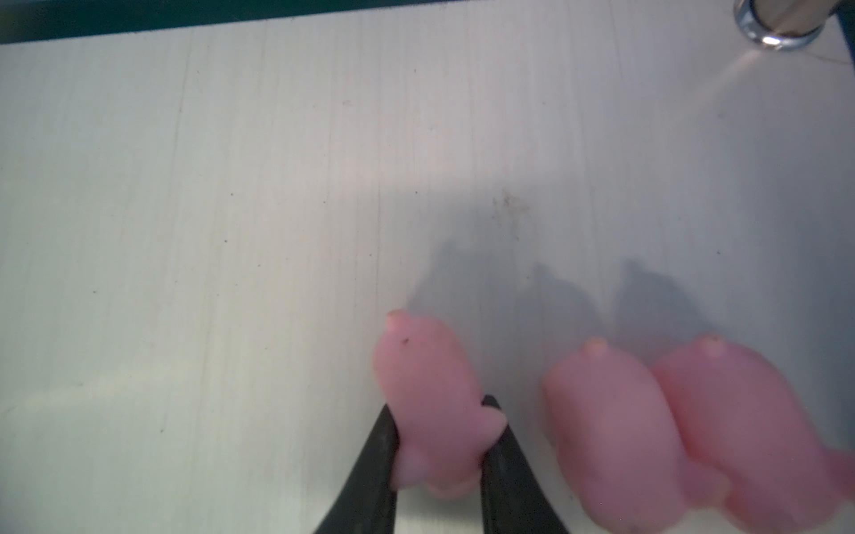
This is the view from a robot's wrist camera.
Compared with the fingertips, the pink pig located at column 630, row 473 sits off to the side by 5 centimetres right.
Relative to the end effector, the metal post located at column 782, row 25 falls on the right.
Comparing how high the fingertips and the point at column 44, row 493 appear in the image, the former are higher.
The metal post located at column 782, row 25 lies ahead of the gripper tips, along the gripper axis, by 7 centimetres.
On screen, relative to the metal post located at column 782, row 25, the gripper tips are lower.
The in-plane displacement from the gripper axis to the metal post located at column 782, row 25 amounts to 13 centimetres right and 11 centimetres up.
